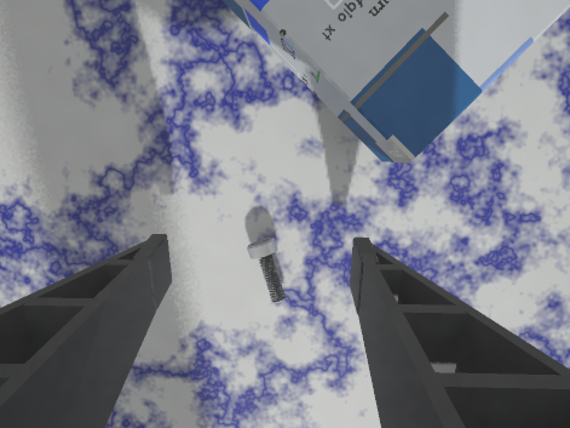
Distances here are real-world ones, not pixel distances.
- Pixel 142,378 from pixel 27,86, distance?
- 5.1 inches
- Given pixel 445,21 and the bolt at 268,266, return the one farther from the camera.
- the bolt at 268,266
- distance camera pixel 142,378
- 6.7 inches
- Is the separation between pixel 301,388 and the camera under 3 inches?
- no
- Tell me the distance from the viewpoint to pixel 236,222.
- 6.2 inches
